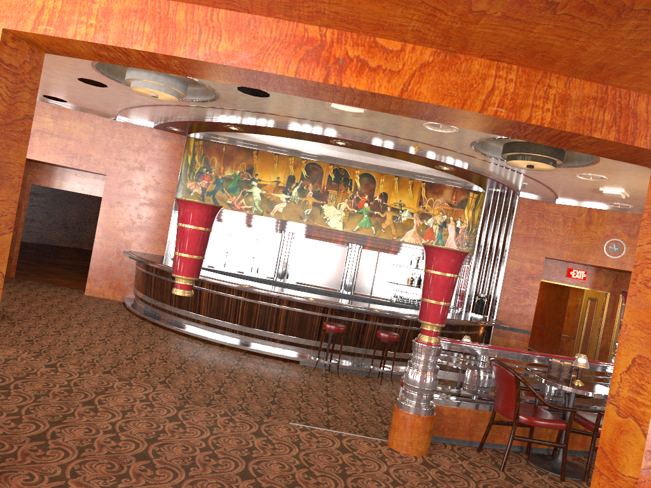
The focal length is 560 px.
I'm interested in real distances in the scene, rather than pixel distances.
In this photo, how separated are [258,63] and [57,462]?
8.19 ft

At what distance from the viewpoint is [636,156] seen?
7.48 feet

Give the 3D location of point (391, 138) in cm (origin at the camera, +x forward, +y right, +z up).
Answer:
(838, 99, 168)

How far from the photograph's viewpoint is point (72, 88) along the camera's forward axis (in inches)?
357

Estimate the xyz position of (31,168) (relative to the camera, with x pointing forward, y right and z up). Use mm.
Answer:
(11743, -6125, 1746)

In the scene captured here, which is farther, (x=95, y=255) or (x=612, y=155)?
(x=95, y=255)

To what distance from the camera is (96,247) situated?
1133 centimetres

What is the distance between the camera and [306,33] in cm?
206

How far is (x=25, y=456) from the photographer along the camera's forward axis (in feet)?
10.3

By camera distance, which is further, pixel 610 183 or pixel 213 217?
pixel 610 183

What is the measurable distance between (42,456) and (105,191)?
29.3 feet

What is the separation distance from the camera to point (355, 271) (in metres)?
11.7

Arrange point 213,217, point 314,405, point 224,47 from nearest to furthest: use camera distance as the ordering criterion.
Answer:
point 224,47 → point 213,217 → point 314,405

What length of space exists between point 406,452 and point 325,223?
764 centimetres

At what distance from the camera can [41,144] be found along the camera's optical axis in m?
10.7

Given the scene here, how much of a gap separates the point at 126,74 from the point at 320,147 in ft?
15.7

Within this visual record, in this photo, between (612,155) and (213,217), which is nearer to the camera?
(612,155)

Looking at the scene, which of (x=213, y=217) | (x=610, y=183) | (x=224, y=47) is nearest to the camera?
(x=224, y=47)

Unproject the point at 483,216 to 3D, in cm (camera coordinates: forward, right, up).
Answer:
(1156, 324, 73)

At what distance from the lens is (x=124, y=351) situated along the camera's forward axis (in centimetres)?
748

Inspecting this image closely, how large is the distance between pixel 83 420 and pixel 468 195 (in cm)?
939

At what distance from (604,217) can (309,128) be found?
20.4 feet

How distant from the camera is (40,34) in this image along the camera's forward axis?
212 centimetres
